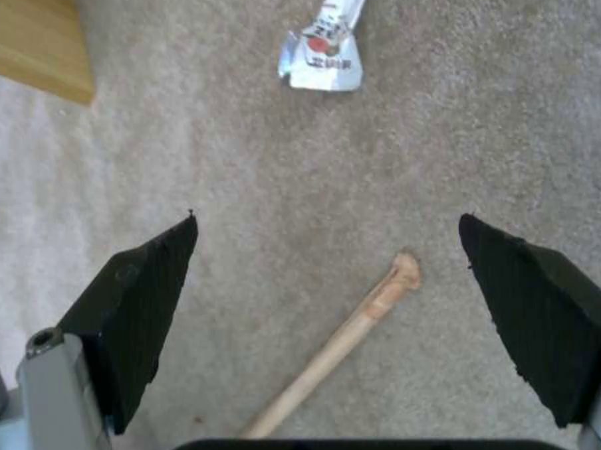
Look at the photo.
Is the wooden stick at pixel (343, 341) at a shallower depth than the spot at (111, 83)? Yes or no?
Yes.
